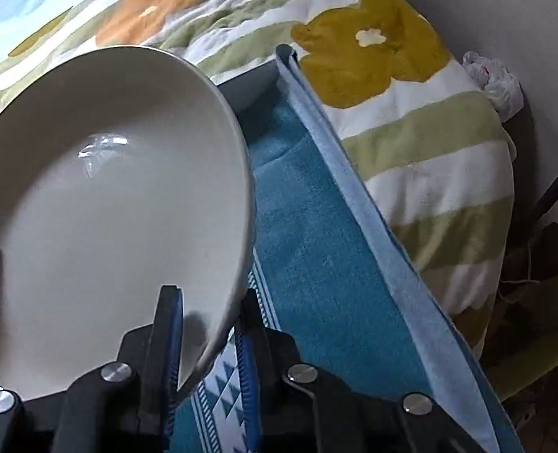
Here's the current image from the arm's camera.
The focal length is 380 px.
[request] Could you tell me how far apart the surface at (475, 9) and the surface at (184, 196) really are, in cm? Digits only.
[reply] 64
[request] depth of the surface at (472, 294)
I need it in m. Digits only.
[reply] 0.44
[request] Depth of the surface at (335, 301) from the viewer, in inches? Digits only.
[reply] 9
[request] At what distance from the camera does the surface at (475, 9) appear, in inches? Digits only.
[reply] 20
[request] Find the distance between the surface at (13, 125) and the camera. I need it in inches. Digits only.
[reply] 6
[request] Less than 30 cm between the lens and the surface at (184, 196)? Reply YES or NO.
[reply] YES
